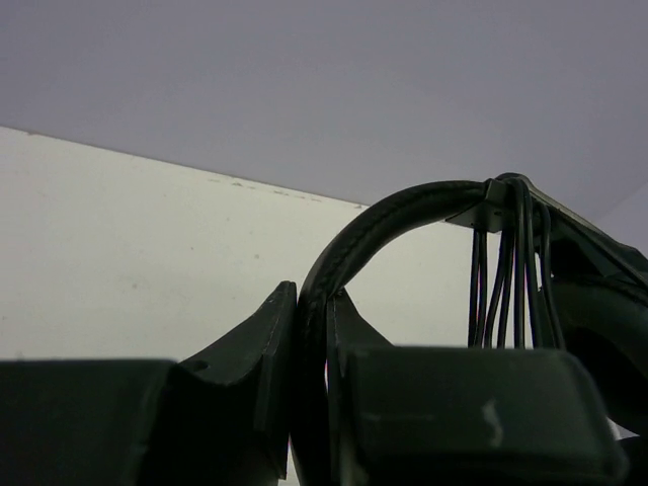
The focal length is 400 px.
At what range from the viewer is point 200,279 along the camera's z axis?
0.571 metres

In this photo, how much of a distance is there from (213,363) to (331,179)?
658mm

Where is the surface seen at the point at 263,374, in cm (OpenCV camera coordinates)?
(-1.2, 2.4, 7.5)

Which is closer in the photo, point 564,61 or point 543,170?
point 564,61

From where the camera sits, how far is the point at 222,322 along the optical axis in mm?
544

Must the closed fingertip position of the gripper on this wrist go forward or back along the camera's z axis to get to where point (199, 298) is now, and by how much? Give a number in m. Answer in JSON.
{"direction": "forward", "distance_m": 0.404}

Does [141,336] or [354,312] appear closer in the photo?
[354,312]

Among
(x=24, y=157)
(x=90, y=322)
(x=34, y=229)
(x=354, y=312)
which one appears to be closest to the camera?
(x=354, y=312)

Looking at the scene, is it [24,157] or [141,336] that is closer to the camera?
[141,336]

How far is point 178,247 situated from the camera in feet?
1.928

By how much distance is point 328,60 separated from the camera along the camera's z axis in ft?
1.774

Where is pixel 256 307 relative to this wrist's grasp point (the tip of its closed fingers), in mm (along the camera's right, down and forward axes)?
(-96, 69, 425)

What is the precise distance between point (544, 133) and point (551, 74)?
0.108 metres

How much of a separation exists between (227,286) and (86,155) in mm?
317

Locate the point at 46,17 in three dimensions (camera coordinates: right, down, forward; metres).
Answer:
(-0.350, -0.288, 0.489)

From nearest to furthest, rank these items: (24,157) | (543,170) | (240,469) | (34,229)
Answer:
(240,469) < (34,229) < (24,157) < (543,170)

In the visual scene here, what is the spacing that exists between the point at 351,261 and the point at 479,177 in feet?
2.183

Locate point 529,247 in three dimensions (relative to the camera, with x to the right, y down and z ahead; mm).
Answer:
(74, 0, 144)

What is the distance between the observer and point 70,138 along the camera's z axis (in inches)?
24.75

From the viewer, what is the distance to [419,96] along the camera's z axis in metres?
0.589

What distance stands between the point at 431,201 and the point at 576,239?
0.227 ft

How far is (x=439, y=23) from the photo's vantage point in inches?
19.91

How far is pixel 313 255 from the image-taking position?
661 mm

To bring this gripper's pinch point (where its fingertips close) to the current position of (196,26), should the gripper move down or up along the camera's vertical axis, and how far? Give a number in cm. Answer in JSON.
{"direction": "up", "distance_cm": 30.0}

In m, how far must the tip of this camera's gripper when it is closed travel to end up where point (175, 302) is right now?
0.442

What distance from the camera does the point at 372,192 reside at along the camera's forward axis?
2.443 ft

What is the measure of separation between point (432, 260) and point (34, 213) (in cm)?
64.4
